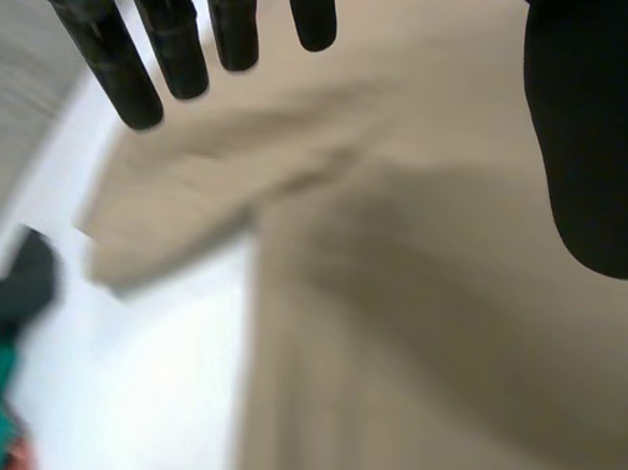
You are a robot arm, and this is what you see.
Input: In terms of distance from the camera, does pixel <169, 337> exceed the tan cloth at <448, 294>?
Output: yes
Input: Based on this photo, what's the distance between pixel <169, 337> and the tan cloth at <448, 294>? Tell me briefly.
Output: Roughly 204mm in a straight line.
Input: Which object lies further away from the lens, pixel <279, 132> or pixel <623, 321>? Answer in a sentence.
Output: Pixel <279, 132> lies farther out.
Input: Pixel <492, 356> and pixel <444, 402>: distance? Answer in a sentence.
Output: They're about 28mm apart.
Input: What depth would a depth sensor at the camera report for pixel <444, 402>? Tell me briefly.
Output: 209mm.
